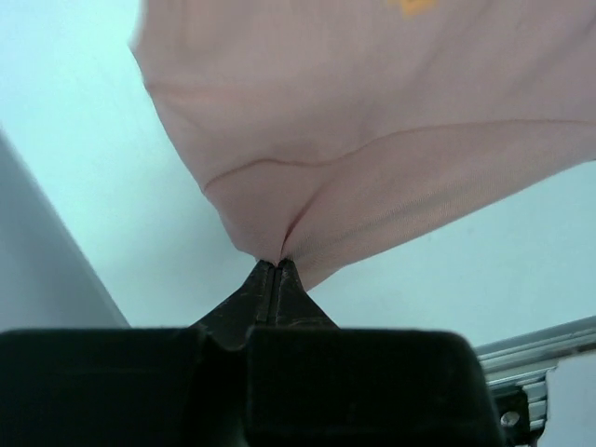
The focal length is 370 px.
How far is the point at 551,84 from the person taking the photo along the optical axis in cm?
26.0

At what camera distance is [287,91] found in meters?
0.26

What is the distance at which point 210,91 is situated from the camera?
0.864 feet

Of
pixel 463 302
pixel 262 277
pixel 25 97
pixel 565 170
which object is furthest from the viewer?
pixel 463 302

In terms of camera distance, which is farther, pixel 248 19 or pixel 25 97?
pixel 25 97

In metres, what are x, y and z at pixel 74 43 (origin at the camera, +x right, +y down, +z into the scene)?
(-0.150, -0.127, 0.250)

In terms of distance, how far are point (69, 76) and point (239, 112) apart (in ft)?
0.40

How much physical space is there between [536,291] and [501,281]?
1.50 inches

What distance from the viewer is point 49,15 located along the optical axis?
243 millimetres

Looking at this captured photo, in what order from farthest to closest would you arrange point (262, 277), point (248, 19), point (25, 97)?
point (25, 97)
point (248, 19)
point (262, 277)

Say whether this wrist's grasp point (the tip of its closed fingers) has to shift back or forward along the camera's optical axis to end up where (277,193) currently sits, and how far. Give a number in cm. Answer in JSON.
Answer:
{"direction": "forward", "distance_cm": 13.9}

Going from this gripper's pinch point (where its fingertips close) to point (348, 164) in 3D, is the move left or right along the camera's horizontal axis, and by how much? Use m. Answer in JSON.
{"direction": "right", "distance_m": 0.050}

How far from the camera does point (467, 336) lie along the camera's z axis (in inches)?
14.18

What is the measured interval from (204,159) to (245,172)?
33 mm

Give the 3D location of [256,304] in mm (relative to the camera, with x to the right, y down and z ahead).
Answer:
(-9, 20, 95)

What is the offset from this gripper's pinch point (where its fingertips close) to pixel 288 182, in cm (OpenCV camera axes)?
(0.3, -5.2, 13.8)

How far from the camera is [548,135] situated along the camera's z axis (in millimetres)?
268

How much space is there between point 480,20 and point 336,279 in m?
0.22

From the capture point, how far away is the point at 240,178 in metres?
0.29

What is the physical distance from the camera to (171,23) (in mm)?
245

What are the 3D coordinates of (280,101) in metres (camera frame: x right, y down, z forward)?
(-0.007, -0.092, 0.266)

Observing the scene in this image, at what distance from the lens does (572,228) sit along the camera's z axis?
313 millimetres

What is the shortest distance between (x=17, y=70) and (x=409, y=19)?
0.27 meters

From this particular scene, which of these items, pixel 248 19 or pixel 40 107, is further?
pixel 40 107

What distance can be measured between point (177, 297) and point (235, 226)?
3.72 inches

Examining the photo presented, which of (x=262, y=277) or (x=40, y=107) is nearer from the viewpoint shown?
(x=262, y=277)

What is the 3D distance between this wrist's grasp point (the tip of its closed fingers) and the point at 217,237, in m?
0.17
